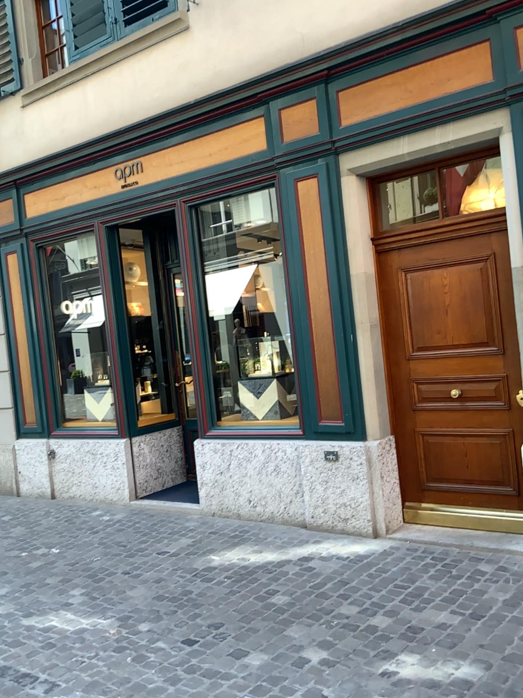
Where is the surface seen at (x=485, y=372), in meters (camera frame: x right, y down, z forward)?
(1.56, 0.16, 4.70)

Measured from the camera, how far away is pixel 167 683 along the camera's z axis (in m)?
3.12

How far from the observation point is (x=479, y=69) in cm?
423

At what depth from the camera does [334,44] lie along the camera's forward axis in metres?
4.71

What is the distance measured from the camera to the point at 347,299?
16.1ft

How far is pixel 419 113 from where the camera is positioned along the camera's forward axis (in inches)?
176

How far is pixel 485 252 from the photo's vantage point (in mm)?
4627

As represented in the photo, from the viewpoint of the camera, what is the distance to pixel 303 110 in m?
4.95

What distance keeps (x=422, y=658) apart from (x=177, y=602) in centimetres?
153

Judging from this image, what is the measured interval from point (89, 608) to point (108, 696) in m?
1.06

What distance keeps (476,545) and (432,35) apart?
11.0 ft

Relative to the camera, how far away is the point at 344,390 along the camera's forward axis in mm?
5013

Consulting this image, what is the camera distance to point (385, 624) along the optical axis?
354 cm

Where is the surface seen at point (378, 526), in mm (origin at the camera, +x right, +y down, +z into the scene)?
(855, 1290, 4928)

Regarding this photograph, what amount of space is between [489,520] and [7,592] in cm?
330

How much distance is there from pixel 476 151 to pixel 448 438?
1997mm

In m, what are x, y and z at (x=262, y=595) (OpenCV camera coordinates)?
(0.01, 1.47, 4.03)

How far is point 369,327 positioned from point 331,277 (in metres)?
0.46
